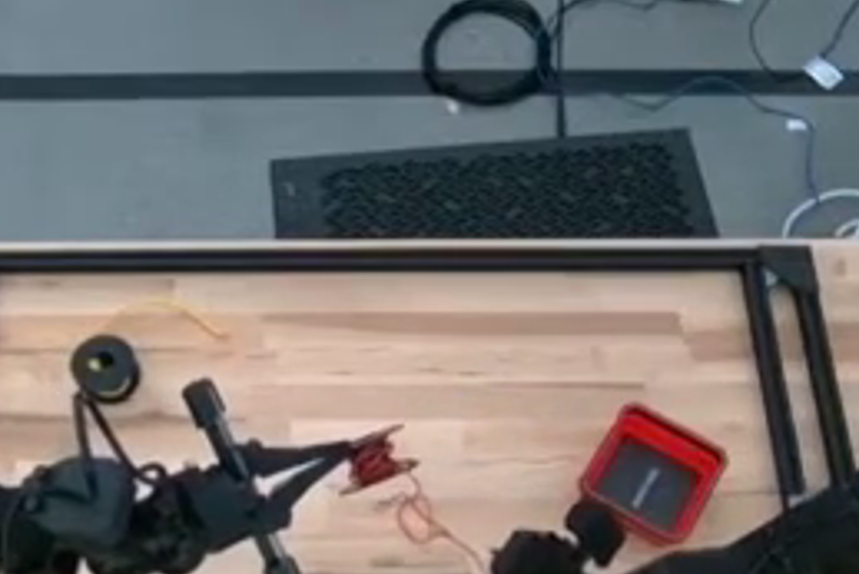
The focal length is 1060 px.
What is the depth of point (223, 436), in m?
0.80
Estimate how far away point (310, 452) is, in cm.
79.3
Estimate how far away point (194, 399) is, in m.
0.77
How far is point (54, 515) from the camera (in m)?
0.71
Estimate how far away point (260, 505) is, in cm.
78.6
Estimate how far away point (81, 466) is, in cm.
72.5
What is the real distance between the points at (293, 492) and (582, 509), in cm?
28.1
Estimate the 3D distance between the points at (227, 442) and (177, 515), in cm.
6.6
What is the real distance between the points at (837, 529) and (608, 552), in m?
0.26
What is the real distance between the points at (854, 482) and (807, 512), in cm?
3.7
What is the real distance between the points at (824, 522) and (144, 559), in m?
0.47
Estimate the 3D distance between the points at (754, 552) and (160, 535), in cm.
42.2
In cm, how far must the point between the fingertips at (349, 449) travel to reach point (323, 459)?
2.3
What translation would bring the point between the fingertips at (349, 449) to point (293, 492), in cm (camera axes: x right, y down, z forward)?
-4.2, 3.2, -1.3
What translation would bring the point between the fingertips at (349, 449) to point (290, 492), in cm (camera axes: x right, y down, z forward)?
-4.5, 3.2, -1.4
